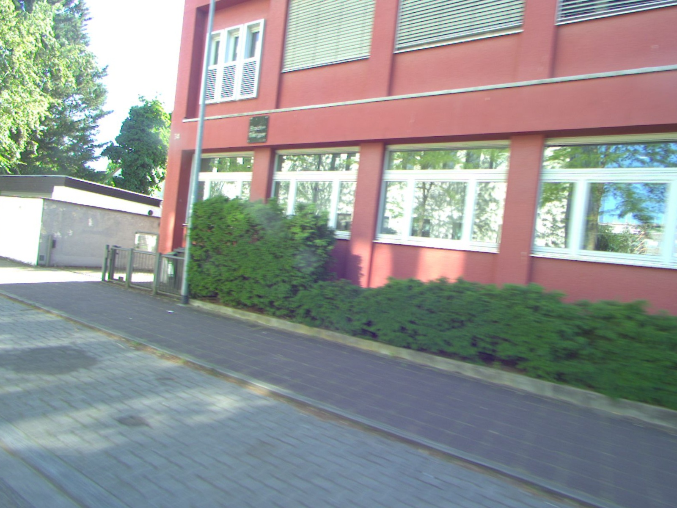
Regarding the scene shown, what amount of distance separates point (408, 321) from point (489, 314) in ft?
3.77

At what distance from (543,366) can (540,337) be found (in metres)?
0.35

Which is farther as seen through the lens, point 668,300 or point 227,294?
point 227,294

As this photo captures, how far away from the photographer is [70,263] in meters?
13.3

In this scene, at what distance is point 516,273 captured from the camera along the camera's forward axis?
686cm

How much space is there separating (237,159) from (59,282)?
203 inches

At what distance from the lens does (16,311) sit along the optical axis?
6.92 meters

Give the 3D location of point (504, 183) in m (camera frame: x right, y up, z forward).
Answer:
(2.93, 1.19, 7.27)

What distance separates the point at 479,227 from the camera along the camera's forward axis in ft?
40.0

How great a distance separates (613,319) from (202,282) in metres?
6.94

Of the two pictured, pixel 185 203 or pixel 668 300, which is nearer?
pixel 668 300

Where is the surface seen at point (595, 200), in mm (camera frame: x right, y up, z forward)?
(7002, 1392, 11121)

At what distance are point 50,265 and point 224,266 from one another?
781 centimetres

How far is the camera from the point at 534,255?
691 cm

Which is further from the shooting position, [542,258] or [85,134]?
[85,134]

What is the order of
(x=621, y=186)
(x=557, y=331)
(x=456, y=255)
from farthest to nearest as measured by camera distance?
(x=456, y=255) > (x=621, y=186) > (x=557, y=331)

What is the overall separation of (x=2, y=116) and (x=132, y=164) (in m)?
9.54

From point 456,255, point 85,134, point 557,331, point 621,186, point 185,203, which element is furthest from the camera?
point 85,134

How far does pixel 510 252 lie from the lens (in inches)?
272

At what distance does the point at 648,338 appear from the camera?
15.0 ft

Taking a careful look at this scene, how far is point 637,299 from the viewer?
6010 mm

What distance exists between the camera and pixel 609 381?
15.3ft

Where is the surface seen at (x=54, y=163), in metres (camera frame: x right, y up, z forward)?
(-16.19, 4.95, 24.68)
